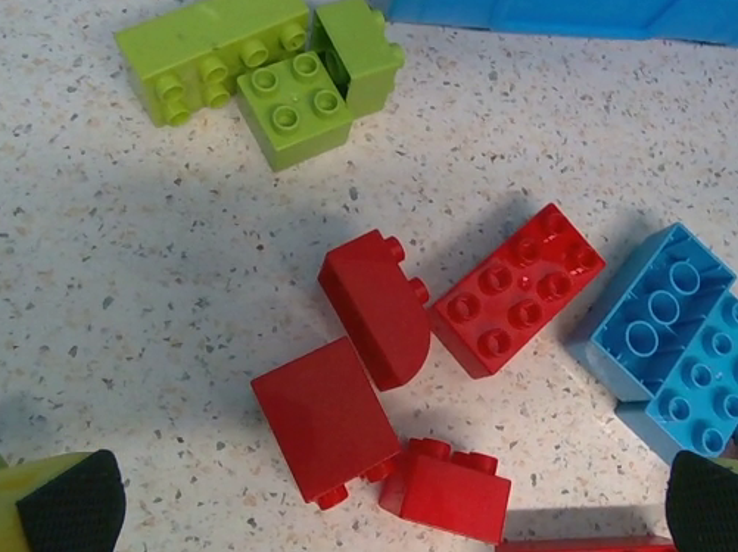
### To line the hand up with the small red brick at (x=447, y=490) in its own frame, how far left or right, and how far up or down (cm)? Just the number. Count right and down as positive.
1.5, 6.1

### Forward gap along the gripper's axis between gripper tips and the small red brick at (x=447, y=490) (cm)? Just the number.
5.4

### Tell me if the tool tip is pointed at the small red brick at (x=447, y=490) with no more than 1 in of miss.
no

